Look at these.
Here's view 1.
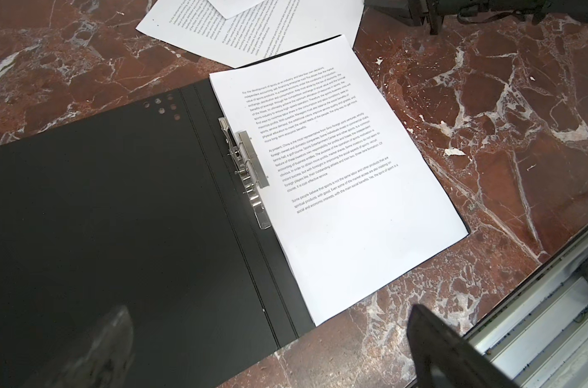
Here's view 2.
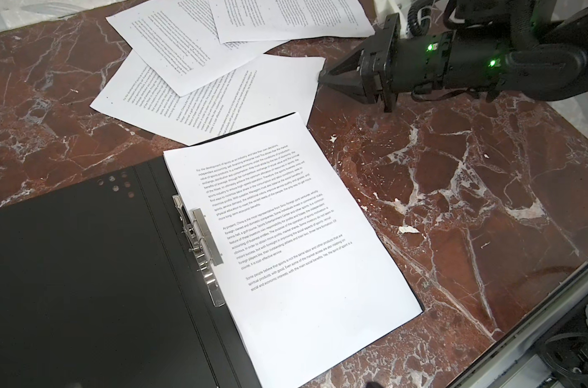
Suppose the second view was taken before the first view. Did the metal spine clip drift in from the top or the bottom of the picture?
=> the bottom
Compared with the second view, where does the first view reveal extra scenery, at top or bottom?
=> bottom
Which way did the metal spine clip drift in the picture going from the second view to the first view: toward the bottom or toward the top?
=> toward the top
